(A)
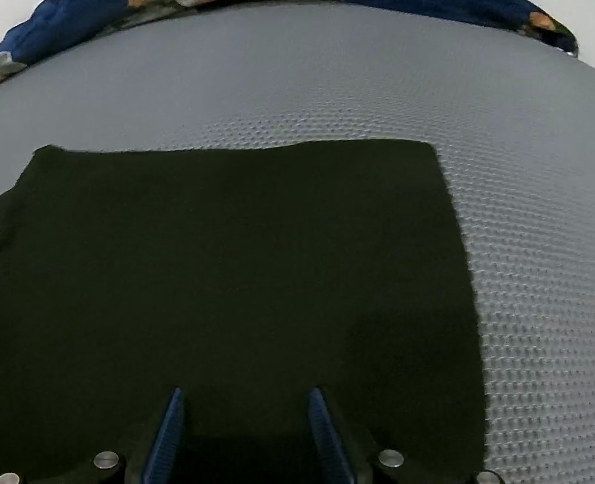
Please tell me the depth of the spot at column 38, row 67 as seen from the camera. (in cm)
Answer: About 39.9 cm
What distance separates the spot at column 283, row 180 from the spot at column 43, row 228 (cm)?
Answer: About 14.8 cm
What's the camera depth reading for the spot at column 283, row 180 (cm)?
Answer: About 17.5 cm
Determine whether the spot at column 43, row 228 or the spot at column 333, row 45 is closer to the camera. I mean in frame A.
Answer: The spot at column 43, row 228
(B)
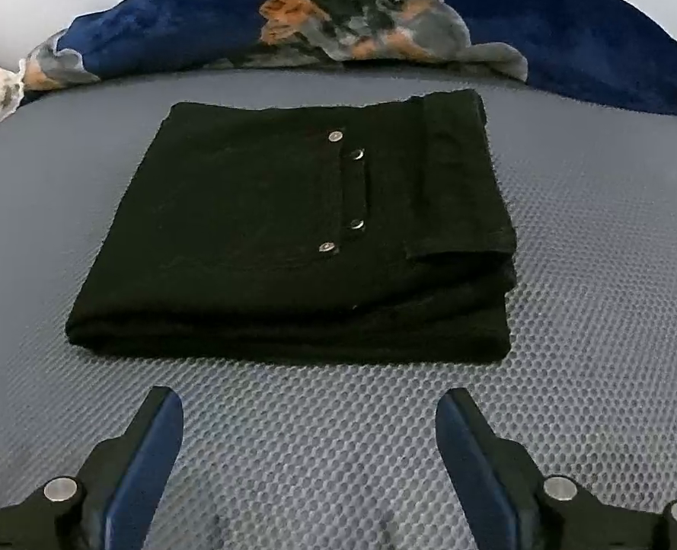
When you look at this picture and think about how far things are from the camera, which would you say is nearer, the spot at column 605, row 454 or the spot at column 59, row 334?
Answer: The spot at column 605, row 454
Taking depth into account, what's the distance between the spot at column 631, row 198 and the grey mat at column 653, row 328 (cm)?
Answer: About 12.8 cm
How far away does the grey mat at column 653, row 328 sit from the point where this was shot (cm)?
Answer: About 24.2 cm
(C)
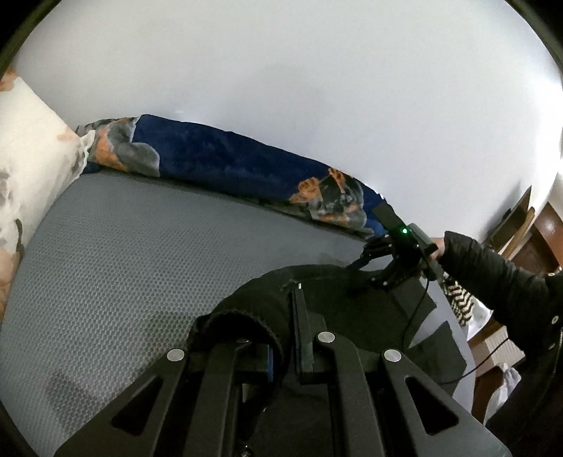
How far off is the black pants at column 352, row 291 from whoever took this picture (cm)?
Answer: About 34.7 cm
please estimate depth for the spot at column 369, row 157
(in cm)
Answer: About 49.5 cm
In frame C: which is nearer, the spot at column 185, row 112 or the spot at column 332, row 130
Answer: The spot at column 185, row 112
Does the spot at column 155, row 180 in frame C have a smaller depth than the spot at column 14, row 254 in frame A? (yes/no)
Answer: No
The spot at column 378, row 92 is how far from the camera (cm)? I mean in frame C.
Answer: About 36.6 cm
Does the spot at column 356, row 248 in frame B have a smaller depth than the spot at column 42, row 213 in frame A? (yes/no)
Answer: No
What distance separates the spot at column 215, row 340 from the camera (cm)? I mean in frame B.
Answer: About 24.3 cm
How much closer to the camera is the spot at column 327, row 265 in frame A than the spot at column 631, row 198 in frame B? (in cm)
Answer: 17.3 cm
